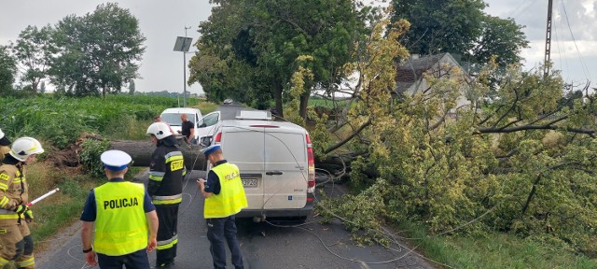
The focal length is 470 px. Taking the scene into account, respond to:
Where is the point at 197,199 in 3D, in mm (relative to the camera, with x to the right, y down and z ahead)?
(-2143, 1373, 10016)

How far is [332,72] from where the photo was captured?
16.5 metres

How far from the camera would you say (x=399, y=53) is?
10.7 m

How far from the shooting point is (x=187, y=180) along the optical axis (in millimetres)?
11102

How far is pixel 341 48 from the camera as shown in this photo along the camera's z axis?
63.4ft

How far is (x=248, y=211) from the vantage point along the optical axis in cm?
731

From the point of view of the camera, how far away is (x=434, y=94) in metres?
9.77

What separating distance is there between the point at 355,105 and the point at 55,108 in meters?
11.3

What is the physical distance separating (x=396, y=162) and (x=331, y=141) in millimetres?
2392

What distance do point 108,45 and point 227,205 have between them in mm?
61094

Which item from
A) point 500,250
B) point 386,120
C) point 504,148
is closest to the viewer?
point 500,250

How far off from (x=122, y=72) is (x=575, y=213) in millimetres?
59487

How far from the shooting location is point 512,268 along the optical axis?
21.0 ft

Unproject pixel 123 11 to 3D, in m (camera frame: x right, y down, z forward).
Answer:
(-22.88, -16.04, 61.88)

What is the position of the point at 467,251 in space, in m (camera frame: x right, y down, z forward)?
(2.49, 1.72, 6.96)

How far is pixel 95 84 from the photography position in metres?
58.4

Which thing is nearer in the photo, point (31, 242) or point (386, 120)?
point (31, 242)

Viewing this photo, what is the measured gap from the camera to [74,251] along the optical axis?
6.58 m

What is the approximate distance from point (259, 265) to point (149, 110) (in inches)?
785

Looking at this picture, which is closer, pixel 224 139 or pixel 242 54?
pixel 224 139

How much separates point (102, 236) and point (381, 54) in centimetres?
753

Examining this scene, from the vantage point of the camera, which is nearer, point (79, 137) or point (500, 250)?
point (500, 250)

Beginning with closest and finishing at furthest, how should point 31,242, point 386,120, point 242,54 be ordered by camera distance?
point 31,242
point 386,120
point 242,54
